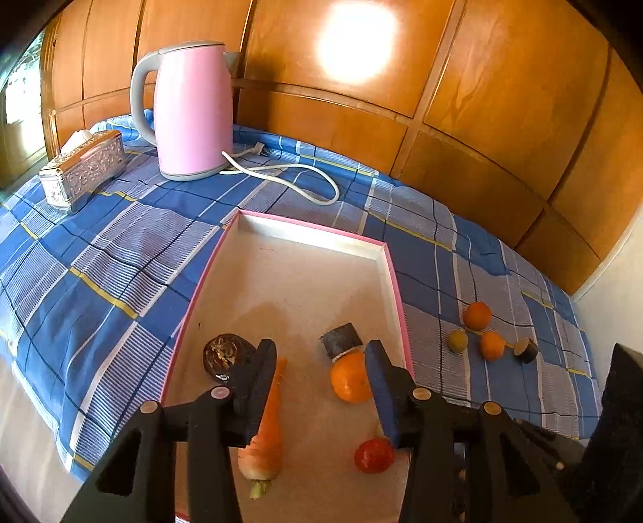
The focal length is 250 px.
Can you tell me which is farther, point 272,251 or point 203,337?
point 272,251

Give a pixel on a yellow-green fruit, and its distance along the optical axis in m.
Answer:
[458, 341], 0.248 m

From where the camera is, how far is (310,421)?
0.567 feet

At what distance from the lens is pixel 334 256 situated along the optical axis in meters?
0.30

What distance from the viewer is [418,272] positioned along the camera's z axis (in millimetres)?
333

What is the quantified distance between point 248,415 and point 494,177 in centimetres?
59.2

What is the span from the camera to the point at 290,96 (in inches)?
15.80

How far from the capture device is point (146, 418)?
0.186 feet

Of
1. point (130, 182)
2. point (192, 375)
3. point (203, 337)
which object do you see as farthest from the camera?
point (130, 182)

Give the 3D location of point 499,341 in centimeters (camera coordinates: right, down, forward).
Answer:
(23.2, 7.8, 24.8)

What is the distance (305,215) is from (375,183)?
223 millimetres

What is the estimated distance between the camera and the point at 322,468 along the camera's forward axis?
14.9cm

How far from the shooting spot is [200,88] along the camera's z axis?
254 mm

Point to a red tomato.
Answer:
(374, 456)

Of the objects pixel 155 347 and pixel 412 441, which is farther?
pixel 155 347

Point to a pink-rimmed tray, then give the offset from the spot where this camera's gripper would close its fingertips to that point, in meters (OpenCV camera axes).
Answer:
(310,225), offset (-0.011, -0.099, 0.156)

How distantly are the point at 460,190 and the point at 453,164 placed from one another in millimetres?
63

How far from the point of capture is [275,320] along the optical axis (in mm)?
226

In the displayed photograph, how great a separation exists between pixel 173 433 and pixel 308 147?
0.52m

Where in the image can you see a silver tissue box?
(82,169)

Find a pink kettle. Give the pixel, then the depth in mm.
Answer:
(193, 109), 273 mm

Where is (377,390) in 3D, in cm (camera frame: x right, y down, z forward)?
(2.3, 4.4, 9.1)

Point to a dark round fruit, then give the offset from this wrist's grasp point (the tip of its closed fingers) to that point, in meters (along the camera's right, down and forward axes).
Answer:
(221, 356), offset (-0.072, 0.021, 0.036)
